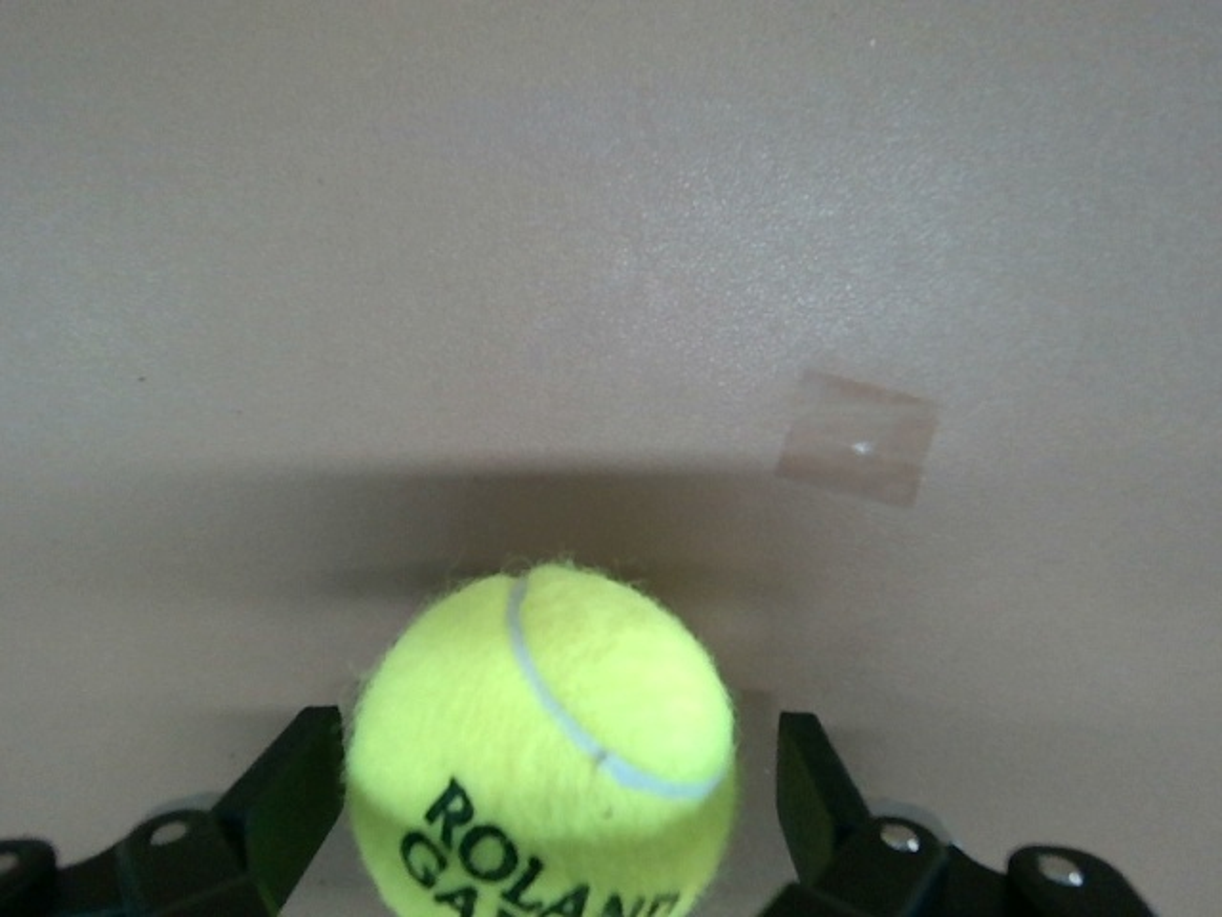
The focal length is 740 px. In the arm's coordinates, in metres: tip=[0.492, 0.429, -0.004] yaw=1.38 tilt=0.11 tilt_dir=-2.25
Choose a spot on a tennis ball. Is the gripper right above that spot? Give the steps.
Tennis ball: pixel (545, 747)
Spot straight below the gripper: (567, 730)
Gap right in the picture: about 0.007 m, ignoring height (the point only appears left of the landing spot because of the viewpoint)
Gap up in the picture: about 0.023 m, ignoring height (the point only appears below the landing spot because of the viewpoint)
Picture right, in the arm's axes = (cos(yaw), sin(yaw)) = (cos(1.38), sin(1.38)) = (0.190, 0.982)
Picture up, in the arm's axes = (-sin(yaw), cos(yaw)) = (-0.982, 0.190)
Move = gap right * picture right + gap up * picture up = 0.007 * (0.190, 0.982) + 0.023 * (-0.982, 0.190) = (-0.021, 0.011) m
New position = tip + move = (0.492, 0.429) + (-0.021, 0.011) = (0.471, 0.440) m
Distance to move = sqrt((-0.021)^2 + 0.011^2) = 0.024 m
Lined up (within 0.02 m)? 0.024 >= 0.02, so no
